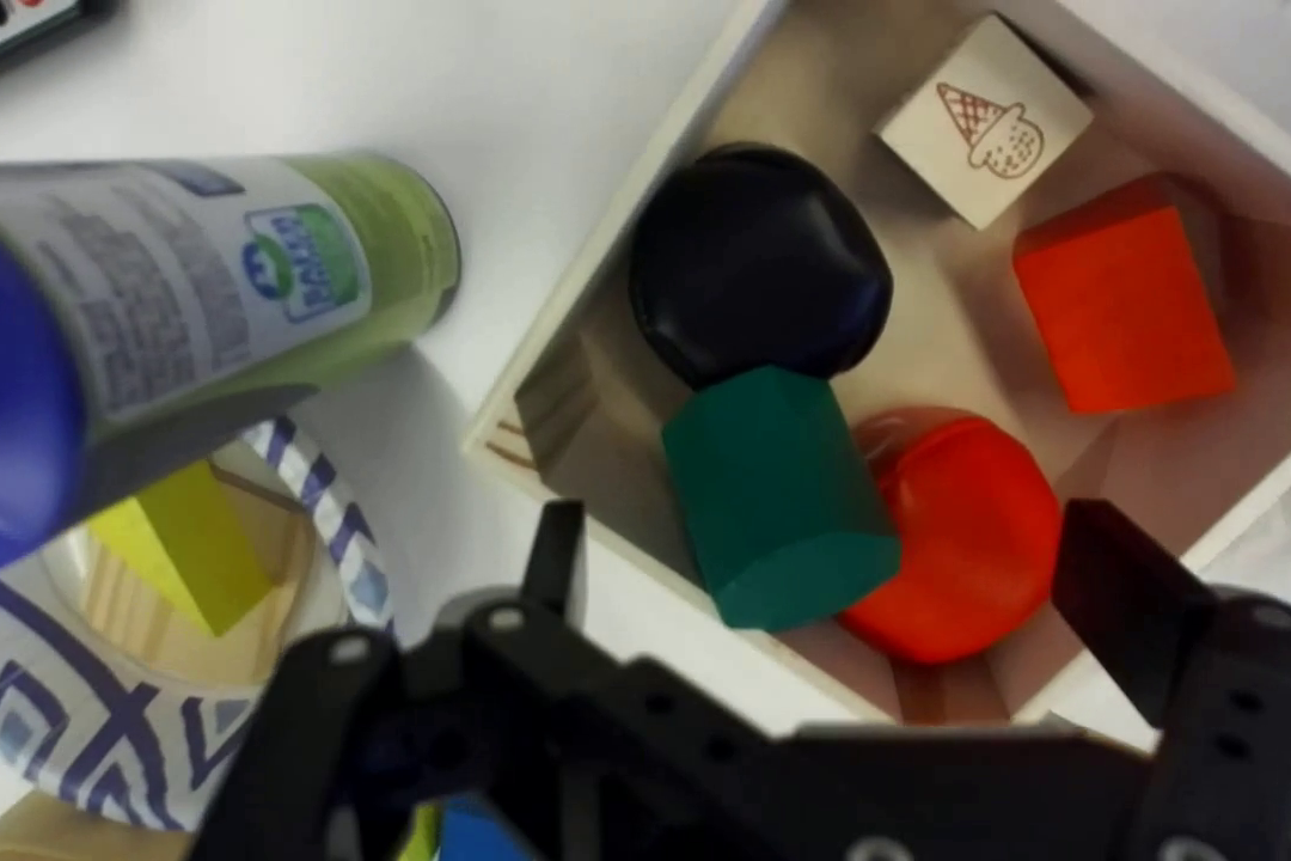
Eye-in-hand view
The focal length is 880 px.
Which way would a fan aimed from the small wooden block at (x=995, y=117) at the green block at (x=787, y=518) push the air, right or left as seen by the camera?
left
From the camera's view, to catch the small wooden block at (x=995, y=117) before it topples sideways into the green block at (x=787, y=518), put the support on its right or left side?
left
